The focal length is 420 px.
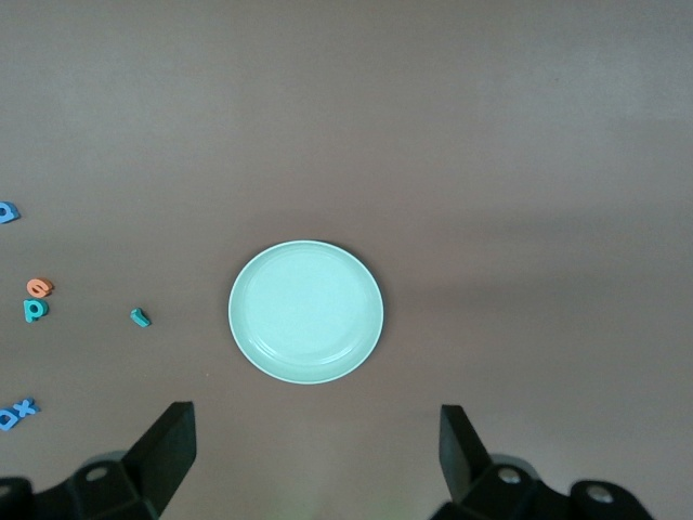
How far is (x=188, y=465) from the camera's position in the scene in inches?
5.72

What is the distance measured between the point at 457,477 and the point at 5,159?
0.619 m

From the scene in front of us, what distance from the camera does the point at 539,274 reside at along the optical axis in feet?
1.812

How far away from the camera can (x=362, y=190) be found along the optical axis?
52.1cm

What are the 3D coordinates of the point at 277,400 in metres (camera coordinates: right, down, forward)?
(-0.102, 0.199, 0.599)

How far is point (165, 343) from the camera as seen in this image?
57.3cm

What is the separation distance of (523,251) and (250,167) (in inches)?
14.32

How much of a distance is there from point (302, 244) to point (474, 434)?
417 mm

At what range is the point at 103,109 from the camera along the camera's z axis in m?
0.492

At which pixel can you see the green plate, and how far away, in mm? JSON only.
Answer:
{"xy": [306, 311], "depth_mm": 559}

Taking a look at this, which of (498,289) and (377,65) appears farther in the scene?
(498,289)

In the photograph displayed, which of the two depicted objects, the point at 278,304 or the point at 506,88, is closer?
the point at 506,88

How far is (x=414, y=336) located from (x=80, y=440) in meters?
0.514

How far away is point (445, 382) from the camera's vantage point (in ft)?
1.948

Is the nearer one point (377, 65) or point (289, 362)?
point (377, 65)

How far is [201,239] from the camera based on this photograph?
1.755ft

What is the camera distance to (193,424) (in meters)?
0.162

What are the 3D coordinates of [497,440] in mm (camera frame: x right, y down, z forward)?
(222, 267, 621)
